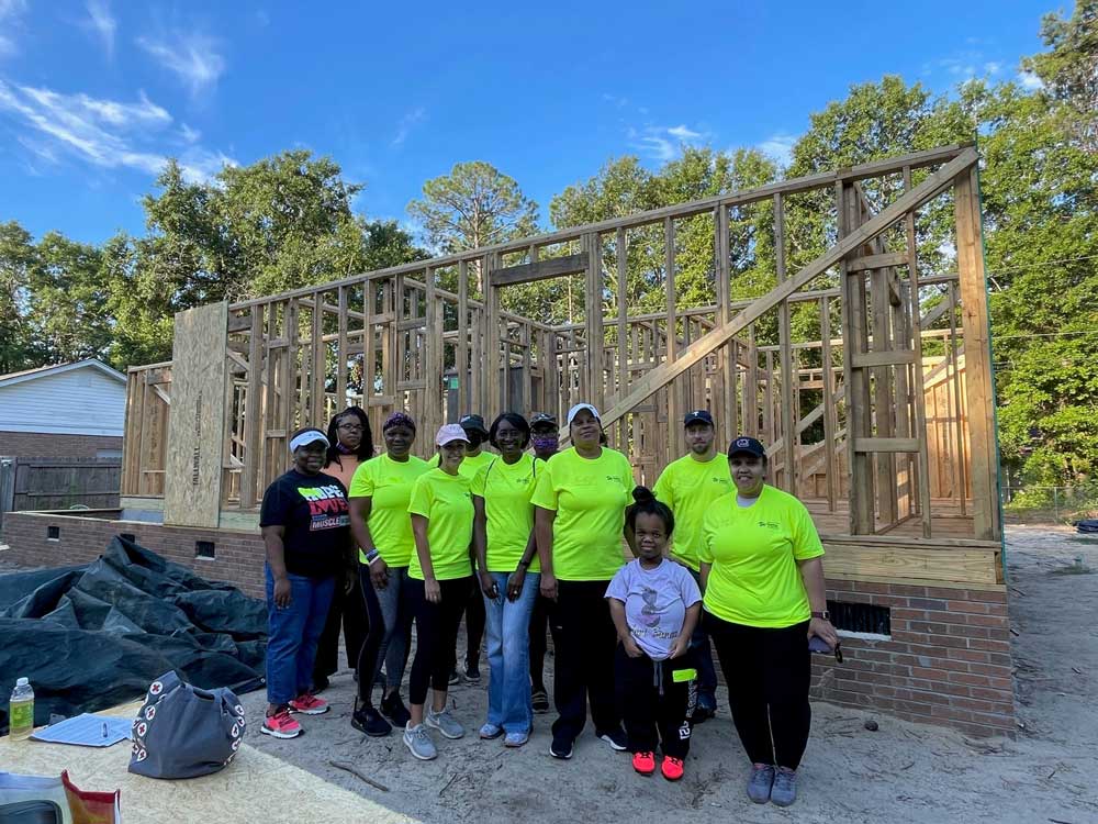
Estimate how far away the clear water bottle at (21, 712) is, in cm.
321.3
